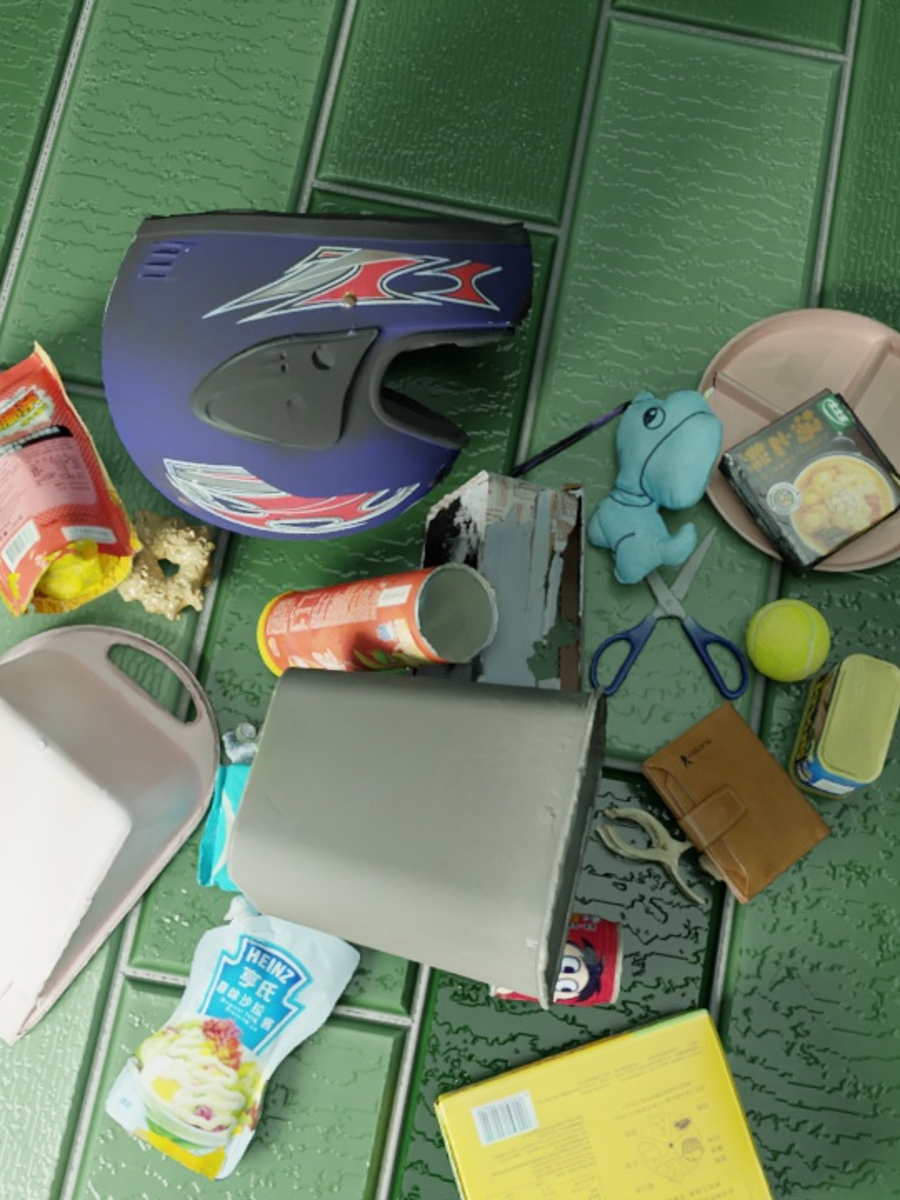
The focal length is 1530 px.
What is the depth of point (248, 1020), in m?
1.099
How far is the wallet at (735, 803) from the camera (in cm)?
117.6
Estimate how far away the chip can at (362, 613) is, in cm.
110.8
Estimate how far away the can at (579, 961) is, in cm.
113.2
